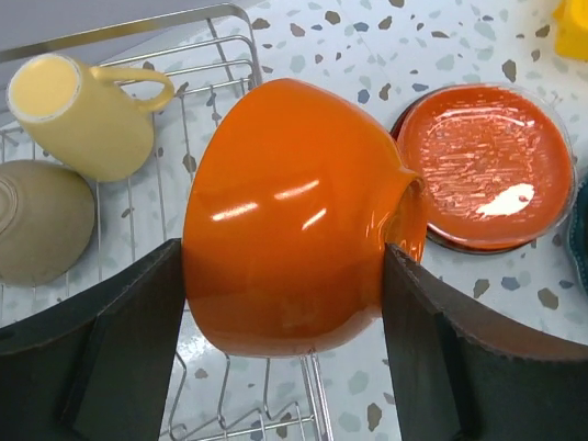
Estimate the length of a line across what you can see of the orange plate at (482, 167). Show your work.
Physical span ~ 15.1 cm
Edges: (460, 86), (520, 246)
Span in the image = sqrt((520 - 460)**2 + (246 - 86)**2) = 171 px
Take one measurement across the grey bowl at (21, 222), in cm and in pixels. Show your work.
Physical span ~ 10.3 cm
Edges: (23, 160), (23, 285)
Span in the image = 285 - 160 = 125 px
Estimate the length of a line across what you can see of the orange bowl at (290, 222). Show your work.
Physical span ~ 9.3 cm
Edges: (210, 342), (372, 119)
Span in the image = sqrt((372 - 210)**2 + (342 - 119)**2) = 276 px
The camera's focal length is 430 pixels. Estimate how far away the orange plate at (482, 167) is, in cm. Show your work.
Distance from the camera = focal length * physical span / span in the image = 430 * 15.1 / 171 = 38.0 cm
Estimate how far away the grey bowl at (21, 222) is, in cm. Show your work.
Distance from the camera = focal length * physical span / span in the image = 430 * 10.3 / 125 = 35.4 cm
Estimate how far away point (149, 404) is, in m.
0.106
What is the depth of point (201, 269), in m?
0.129
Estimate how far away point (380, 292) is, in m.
0.140
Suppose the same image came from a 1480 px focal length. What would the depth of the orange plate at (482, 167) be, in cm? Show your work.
Distance from the camera = focal length * physical span / span in the image = 1480 * 15.1 / 171 = 130.7 cm
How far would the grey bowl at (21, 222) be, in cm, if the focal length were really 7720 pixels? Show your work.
Distance from the camera = focal length * physical span / span in the image = 7720 * 10.3 / 125 = 636.1 cm
